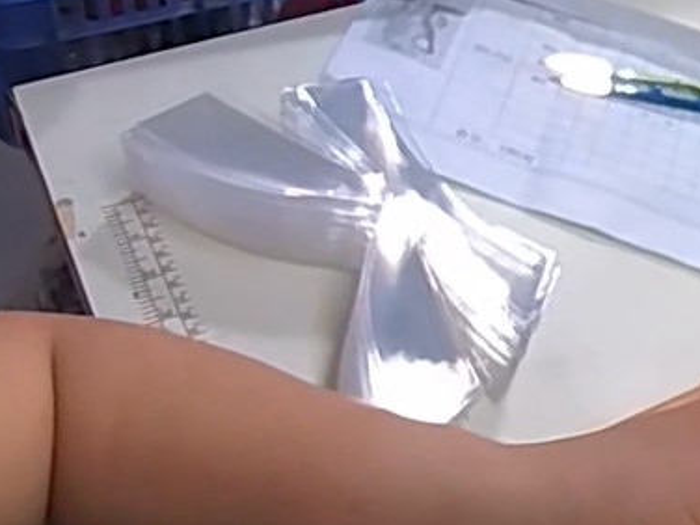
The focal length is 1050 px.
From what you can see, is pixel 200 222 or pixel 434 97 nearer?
pixel 200 222

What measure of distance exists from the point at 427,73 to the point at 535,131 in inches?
2.94

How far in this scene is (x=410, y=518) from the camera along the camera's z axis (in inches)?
12.78

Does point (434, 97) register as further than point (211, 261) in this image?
Yes

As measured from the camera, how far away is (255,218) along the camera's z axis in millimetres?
550

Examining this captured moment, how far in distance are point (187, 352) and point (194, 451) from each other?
0.147 feet

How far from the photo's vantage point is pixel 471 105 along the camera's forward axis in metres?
0.635

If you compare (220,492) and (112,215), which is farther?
(112,215)

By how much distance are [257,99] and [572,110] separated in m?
0.192

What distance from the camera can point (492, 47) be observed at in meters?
0.664

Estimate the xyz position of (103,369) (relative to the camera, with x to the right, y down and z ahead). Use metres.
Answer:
(-0.090, 0.039, 0.379)

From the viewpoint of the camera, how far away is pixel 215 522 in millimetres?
362

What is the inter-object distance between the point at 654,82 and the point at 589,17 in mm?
61

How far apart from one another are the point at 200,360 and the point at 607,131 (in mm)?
347

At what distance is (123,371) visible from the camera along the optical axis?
14.89 inches

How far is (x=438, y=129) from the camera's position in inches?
24.47

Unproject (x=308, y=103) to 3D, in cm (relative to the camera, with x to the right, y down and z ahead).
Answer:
(-2.3, -8.6, 56.6)

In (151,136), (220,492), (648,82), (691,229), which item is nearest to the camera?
(220,492)

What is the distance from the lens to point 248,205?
544 millimetres

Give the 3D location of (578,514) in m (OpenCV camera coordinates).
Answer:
(0.065, 0.072, 0.305)

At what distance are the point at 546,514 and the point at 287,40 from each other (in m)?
0.409

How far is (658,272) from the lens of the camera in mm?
587

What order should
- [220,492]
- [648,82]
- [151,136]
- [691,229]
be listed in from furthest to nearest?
[648,82] → [691,229] → [151,136] → [220,492]
